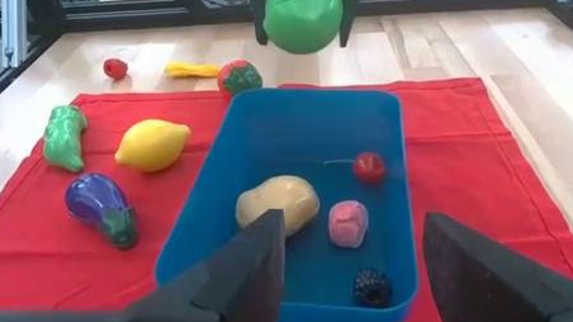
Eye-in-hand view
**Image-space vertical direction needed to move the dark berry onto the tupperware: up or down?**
up

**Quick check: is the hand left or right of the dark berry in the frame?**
left

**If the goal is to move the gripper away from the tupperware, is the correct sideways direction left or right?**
right

